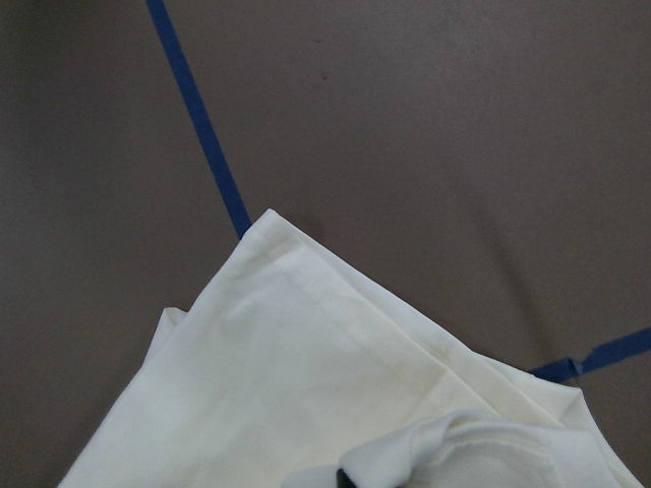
### Judging by depth only, is the surface at (504, 159) nearer to the viewer than the surface at (161, 33)? (Y/N)
Y.

### Work out how far the surface at (326, 411) is from the camera's viewpoint. A rough figure will do. Don't use digits.
Nine inches.

### What's the camera depth reading for the surface at (346, 450)? A rough figure will do. Don't use digits.
Nine inches.

### Where along the depth axis is the surface at (378, 212), counting from the camera? A rough figure will do. Don't use digits.
Ten inches.

### I'd like the distance from the camera to the surface at (251, 410). A rough figure will do. Don't use digits.
Ten inches.

### Please tell me the depth of the surface at (451, 299) as seen from the camera. A rough figure will do. Don't use digits.
Nine inches.

